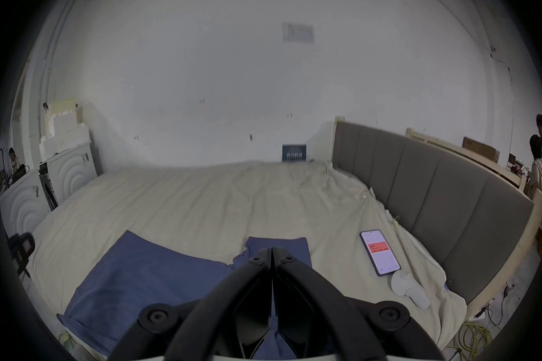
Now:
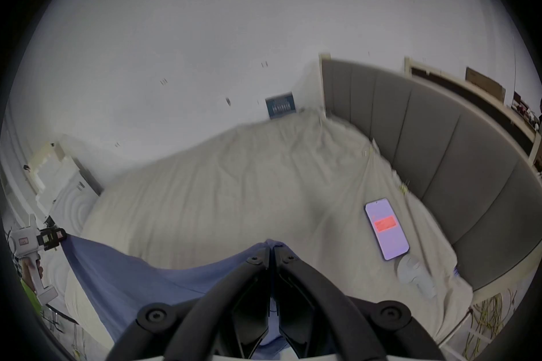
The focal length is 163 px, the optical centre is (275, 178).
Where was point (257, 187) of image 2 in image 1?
[266, 207]
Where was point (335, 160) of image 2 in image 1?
[337, 199]
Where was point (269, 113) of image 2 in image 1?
[282, 156]
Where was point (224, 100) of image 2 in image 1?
[247, 135]
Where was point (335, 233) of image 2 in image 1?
[333, 249]
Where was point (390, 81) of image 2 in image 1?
[389, 138]
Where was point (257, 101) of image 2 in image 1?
[275, 144]
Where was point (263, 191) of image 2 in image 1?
[272, 211]
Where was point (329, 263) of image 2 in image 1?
[327, 273]
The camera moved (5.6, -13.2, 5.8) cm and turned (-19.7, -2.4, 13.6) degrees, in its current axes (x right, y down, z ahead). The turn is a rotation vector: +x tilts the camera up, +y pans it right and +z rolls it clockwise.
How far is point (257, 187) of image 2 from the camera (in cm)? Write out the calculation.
Match in image 1: (266, 207)
Lens distortion: small
Corrected for the turn = (266, 207) rotated by (19.7, 2.4, -13.6) degrees = (273, 151)
Disparity in y = 151 - 187 = -36 px
Pixels from centre = 151 - 178 = -27 px
Depth = (focal length * move down - pixels from centre * move ahead) / disparity = (163 * (-13.2) - (-27) * 5.8) / (-36) = (-2151.6 - (-156.6)) / (-36) = -1995 / (-36) = 55.4 cm
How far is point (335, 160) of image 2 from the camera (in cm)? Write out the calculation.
Match in image 1: (337, 199)
Lens distortion: small
Corrected for the turn = (337, 199) rotated by (19.7, 2.4, -13.6) degrees = (344, 126)
Disparity in y = 126 - 160 = -34 px
Pixels from centre = 126 - 178 = -52 px
Depth = (focal length * move down - pixels from centre * move ahead) / disparity = (163 * (-13.2) - (-52) * 5.8) / (-34) = (-2151.6 - (-301.6)) / (-34) = -1850 / (-34) = 54.4 cm
